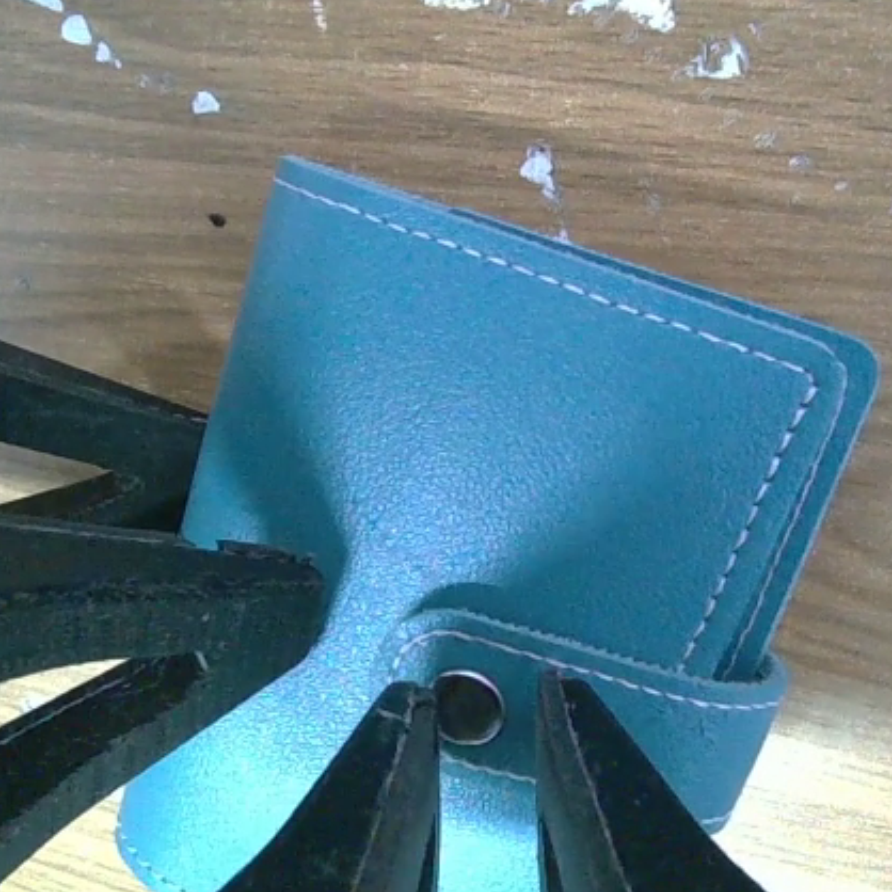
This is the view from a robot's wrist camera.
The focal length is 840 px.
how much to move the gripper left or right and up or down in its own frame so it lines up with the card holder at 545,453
7 millimetres to the right; 28 millimetres up
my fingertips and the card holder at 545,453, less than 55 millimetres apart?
yes
